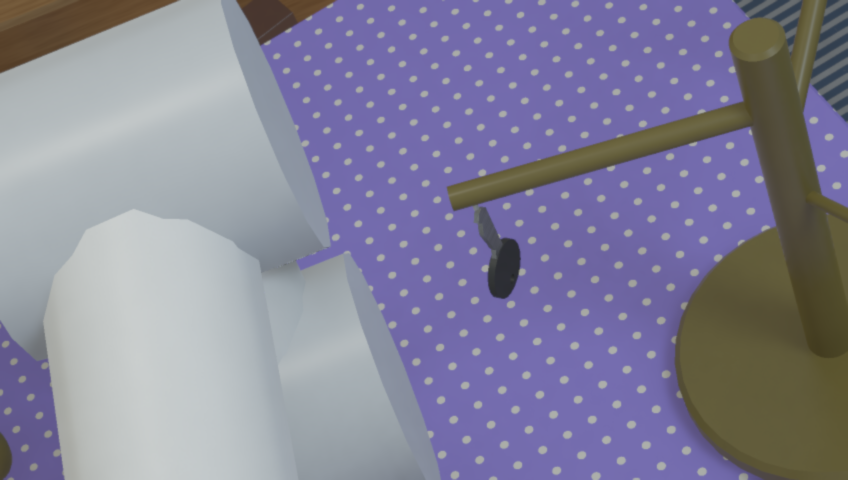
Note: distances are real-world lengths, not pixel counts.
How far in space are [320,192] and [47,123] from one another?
1.363 feet

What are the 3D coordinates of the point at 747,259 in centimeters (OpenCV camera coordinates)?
(15.1, 0.9, 100.5)

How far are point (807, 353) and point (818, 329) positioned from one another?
1.00 inches

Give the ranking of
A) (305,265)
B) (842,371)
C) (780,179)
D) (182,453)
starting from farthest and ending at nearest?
(305,265) > (842,371) > (780,179) > (182,453)

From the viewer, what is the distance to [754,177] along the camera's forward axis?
3.442 ft

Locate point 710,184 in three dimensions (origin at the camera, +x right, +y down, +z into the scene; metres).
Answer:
(0.141, -0.027, 1.054)

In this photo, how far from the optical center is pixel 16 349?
1.119m

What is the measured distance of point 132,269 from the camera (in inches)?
27.65

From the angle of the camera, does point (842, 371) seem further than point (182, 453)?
Yes

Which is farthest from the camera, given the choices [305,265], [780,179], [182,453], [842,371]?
[305,265]

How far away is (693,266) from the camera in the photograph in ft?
3.376

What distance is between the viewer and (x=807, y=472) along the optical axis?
93.3 cm

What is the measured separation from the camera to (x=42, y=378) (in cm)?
110.3

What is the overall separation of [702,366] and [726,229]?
0.286 feet

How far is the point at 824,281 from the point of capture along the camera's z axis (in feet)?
3.004

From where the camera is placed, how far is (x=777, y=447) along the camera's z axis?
3.096 feet

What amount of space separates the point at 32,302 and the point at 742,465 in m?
0.365

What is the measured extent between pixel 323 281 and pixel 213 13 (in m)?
0.114

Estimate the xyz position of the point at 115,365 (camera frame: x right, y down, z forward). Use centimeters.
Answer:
(-9.9, 4.0, 69.2)

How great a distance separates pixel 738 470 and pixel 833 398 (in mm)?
53

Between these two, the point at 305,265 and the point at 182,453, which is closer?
the point at 182,453

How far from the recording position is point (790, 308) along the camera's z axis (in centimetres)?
98.3
